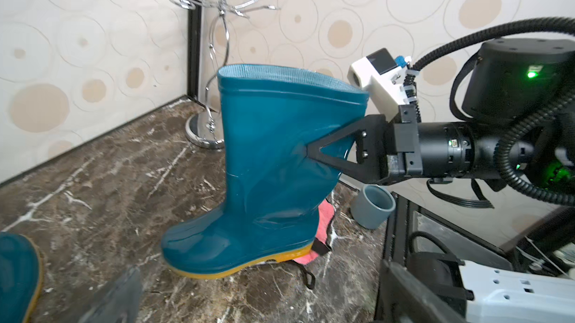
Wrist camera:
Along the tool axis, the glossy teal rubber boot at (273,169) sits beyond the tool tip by 0.16 m.
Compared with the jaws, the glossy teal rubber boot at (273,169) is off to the right.
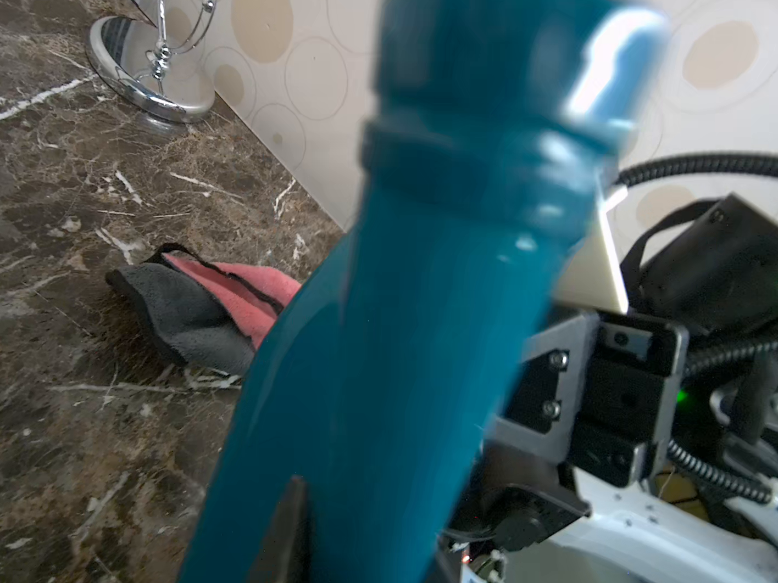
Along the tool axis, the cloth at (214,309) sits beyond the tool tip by 0.21 m.
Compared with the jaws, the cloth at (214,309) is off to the left.
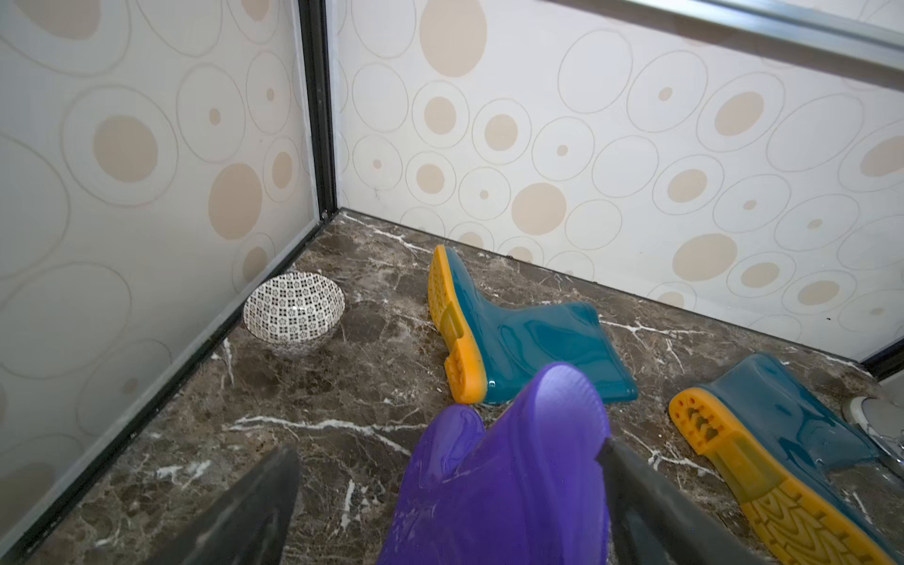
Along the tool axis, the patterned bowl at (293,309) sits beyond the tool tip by 0.29 m.
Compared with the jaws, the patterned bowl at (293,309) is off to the left.
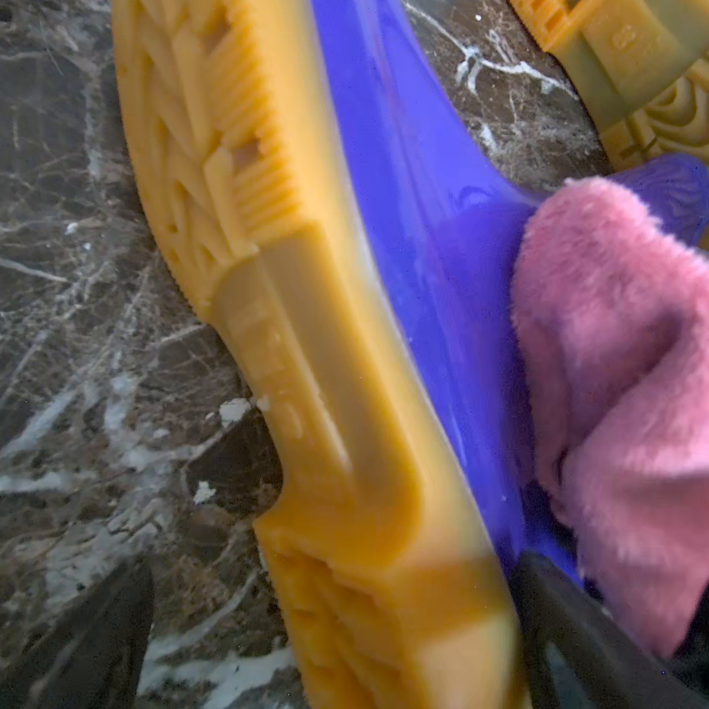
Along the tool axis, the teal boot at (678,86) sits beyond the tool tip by 0.20 m.
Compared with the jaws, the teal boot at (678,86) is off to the right.
